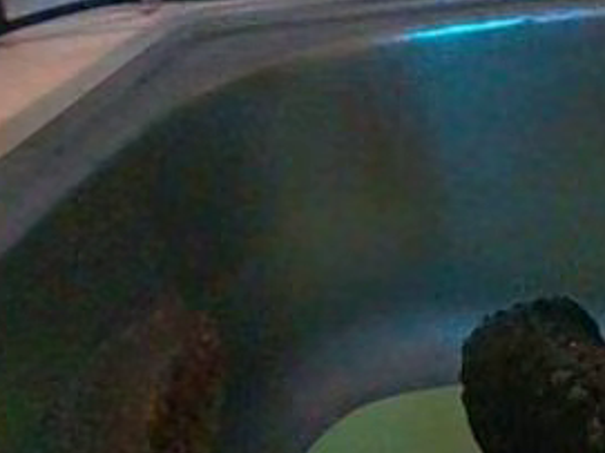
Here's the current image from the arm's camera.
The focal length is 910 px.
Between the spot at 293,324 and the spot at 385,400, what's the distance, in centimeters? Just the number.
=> 5.3
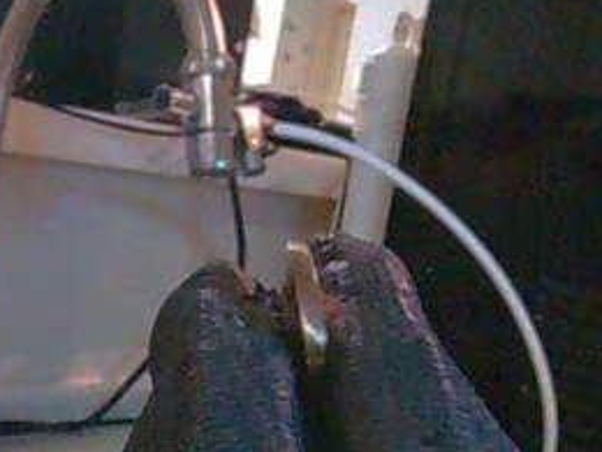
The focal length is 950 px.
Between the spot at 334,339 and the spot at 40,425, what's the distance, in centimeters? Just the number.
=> 60.0
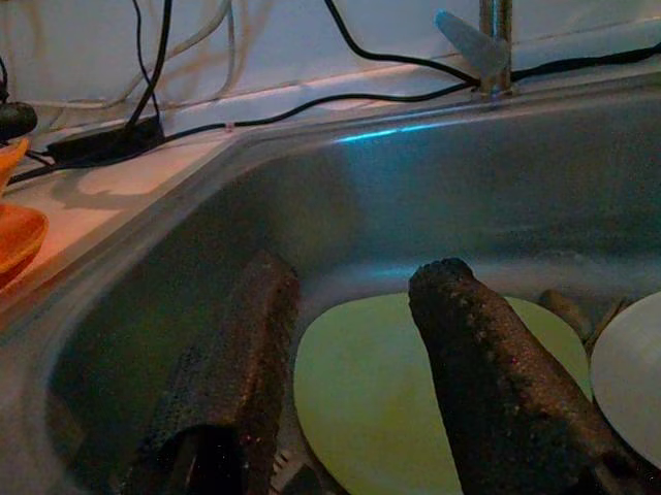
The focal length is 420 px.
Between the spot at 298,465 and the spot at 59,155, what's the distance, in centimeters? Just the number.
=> 46.8
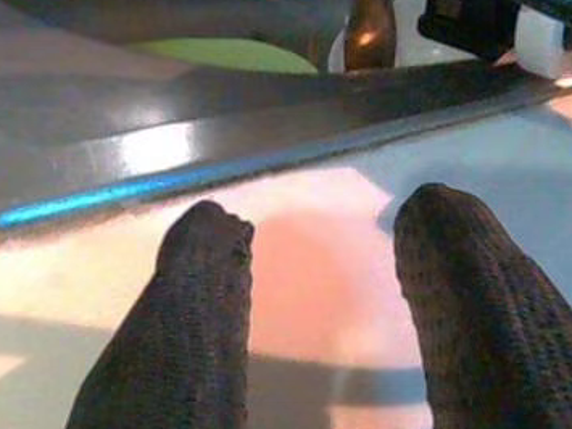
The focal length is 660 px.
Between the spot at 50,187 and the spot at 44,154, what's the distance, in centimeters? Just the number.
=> 1.2
